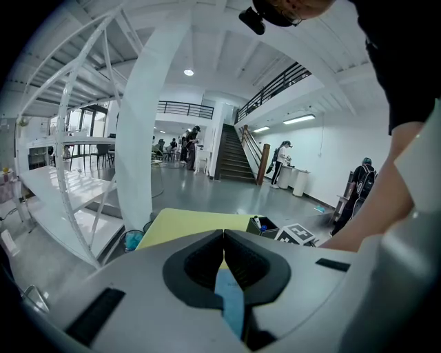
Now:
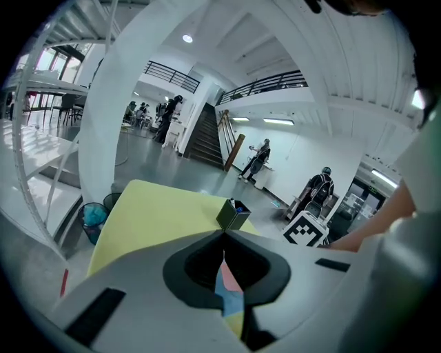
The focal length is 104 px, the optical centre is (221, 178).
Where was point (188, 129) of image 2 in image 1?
[214, 152]
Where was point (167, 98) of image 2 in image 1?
[190, 129]
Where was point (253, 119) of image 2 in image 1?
[274, 126]
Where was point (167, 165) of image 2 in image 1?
[201, 189]
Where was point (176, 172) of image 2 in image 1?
[210, 195]
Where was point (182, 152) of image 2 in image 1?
[212, 175]
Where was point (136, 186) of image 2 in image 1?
[167, 213]
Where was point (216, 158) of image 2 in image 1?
[247, 173]
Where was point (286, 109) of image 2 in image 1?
[301, 104]
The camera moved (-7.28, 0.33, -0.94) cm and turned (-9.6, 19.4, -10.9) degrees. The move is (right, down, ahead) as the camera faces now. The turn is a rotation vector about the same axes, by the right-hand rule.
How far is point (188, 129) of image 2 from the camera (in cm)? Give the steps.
Match in image 1: (214, 152)
Lens distortion: too large to triangulate
Depth by eye ≈ 239.4 cm
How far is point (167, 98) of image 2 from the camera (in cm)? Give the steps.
Match in image 1: (190, 129)
Lens distortion: too large to triangulate
Depth by eye ≈ 395.3 cm
